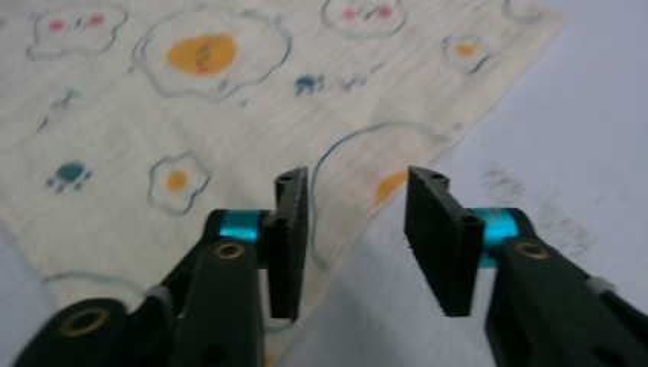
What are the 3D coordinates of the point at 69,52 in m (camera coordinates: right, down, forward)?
(-0.143, -0.074, 0.186)

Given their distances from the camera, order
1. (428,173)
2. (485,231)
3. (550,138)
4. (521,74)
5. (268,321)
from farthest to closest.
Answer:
(521,74) → (550,138) → (268,321) → (428,173) → (485,231)

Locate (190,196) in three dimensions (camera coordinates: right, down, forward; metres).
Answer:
(-0.057, 0.005, 0.142)

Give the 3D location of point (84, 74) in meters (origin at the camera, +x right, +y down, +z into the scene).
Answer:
(-0.129, -0.060, 0.178)

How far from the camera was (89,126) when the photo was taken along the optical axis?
16.0 cm

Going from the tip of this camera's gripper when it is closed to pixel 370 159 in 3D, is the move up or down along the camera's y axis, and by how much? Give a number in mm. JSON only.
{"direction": "up", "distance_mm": 19}

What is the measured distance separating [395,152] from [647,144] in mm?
121

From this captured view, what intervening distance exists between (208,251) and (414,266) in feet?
0.282

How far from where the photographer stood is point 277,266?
7.4cm

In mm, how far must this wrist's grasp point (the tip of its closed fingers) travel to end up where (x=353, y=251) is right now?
26

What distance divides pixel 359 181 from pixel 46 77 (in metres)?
0.176

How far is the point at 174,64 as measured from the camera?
18.1cm

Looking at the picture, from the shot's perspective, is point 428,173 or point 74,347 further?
point 428,173

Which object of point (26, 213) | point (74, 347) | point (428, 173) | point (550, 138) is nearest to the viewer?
point (74, 347)

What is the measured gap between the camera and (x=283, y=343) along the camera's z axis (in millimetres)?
114

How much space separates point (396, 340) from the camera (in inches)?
4.52

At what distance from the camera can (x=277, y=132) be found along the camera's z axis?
0.159m

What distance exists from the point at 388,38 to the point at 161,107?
0.429 ft

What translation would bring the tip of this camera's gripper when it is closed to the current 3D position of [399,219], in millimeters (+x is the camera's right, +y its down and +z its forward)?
(23, 6, 25)

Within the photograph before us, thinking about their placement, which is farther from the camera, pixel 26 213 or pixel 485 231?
pixel 26 213

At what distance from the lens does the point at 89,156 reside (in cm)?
15.2

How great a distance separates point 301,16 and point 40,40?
0.152 m

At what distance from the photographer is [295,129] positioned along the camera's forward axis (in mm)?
160

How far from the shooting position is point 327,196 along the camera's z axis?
142 millimetres

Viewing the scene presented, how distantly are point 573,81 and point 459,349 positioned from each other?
15.5 cm

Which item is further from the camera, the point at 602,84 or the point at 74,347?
the point at 602,84

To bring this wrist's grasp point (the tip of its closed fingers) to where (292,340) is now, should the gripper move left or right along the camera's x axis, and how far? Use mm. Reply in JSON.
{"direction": "left", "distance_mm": 19}
